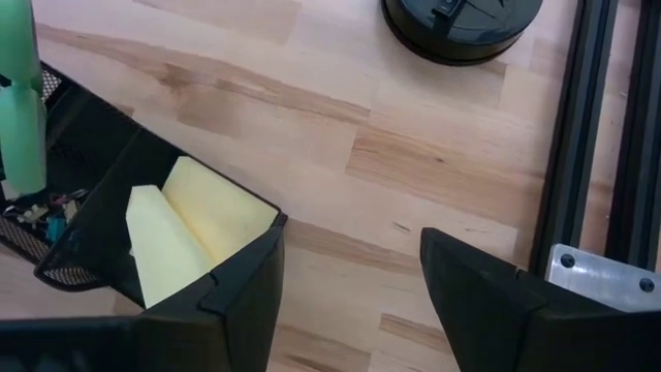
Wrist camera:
Operator: Of the point at 107,26 and the point at 258,327, is the latter farther from the camera? Answer in JSON.
Robot: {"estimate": false}
Operator: Of the point at 329,259 and the point at 331,16, is the latter farther from the camera? Answer in JSON.
Robot: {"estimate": true}
Operator: How far is the point at 109,34 from where the picture was taken, in centimetres? No need to be exact. Answer in JSON.
Robot: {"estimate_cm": 27}
Operator: Please tell me the depth of the point at 367,167 as seen from the camera. (in centimetres) No need to be exact. Answer in JSON.
Robot: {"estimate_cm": 26}
Operator: How far away does the point at 51,168 sit from the point where this was shot, in centimetres? No need to be exact. Answer in JSON.
Robot: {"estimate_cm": 24}
Operator: Now find how far the point at 258,327 is from the point at 367,167. (in centimetres) No need to be exact. Answer in JSON.
Robot: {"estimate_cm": 19}
Operator: Estimate, in the real 3D scene, the distance from the point at 329,259 to the point at 51,168. (in centimetres) No need to be exact. Answer in JSON.
Robot: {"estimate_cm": 21}
